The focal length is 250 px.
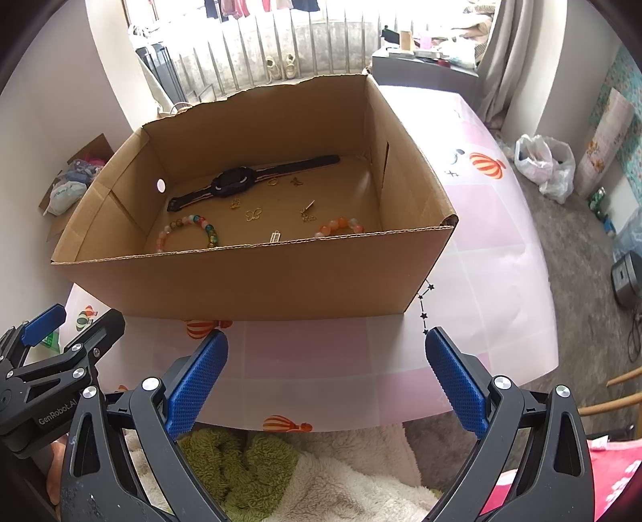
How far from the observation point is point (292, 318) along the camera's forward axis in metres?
0.229

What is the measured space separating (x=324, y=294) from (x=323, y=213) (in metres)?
0.153

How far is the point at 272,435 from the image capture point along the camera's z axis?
0.589ft

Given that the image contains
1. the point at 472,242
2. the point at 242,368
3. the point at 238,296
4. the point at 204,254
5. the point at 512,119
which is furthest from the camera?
the point at 512,119

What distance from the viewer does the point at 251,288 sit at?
16.3 cm

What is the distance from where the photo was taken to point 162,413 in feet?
0.190

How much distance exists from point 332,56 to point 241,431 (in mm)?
2411

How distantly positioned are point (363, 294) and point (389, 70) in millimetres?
1349

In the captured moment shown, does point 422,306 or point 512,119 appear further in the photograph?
point 512,119

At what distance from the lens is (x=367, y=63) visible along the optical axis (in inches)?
65.19

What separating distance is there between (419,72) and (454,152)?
1.031 m

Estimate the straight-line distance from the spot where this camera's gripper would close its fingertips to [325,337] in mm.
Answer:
102

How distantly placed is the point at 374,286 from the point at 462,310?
0.128 meters

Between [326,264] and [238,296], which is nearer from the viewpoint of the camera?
[326,264]

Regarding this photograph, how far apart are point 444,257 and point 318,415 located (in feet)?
0.703

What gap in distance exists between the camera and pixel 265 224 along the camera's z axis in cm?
30.3

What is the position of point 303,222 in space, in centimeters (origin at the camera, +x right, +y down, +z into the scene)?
(-3.1, -5.0, 30.2)

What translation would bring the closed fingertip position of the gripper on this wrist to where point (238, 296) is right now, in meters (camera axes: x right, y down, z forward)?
(-0.069, -0.011, 0.047)

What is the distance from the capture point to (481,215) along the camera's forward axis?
0.291 meters

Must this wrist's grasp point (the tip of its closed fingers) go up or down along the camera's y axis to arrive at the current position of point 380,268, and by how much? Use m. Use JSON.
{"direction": "up", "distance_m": 0.033}

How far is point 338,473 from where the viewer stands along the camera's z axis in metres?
0.166

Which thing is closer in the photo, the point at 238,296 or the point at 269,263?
the point at 269,263

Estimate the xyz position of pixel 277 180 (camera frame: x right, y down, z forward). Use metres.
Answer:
(-0.075, -0.119, 0.341)

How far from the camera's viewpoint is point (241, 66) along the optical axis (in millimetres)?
1531

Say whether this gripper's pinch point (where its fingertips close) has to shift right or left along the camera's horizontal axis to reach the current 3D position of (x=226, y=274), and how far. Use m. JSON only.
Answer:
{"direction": "left", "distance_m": 0.064}

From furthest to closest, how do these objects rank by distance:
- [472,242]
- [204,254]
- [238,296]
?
[472,242] > [238,296] > [204,254]

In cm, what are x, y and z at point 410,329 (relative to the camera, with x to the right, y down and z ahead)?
(7.9, 6.5, 22.5)
